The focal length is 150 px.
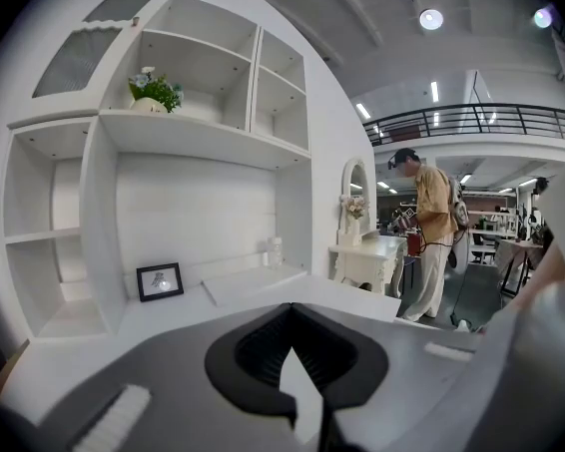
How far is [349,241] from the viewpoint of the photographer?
1.17 meters

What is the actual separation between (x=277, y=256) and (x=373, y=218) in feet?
5.81

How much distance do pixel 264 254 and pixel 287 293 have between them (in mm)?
294

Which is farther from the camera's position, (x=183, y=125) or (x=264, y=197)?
(x=264, y=197)

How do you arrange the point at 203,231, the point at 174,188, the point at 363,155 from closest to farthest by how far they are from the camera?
the point at 174,188 → the point at 203,231 → the point at 363,155

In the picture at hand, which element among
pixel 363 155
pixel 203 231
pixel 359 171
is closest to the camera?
pixel 203 231

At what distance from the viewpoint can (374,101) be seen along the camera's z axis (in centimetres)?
363.9

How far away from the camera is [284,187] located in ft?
2.38

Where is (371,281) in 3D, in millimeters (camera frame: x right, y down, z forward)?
(621, 391, 911)

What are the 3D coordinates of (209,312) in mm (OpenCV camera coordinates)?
(-206, 238, 362)

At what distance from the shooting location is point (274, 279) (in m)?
0.56

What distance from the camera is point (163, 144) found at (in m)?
0.38

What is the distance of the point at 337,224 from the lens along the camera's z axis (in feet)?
4.09

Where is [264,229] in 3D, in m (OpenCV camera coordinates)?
(-0.093, 0.020, 0.756)

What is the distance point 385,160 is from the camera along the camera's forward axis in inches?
131.00

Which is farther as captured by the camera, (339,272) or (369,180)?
(369,180)

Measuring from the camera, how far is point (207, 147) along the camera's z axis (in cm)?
45.5

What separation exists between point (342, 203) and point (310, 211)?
750 millimetres

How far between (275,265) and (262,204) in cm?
30.7

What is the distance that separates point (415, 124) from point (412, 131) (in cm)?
23.1

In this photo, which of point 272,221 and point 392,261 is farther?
point 392,261

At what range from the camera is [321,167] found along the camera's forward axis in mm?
1061

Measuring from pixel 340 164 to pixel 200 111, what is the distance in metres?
1.16
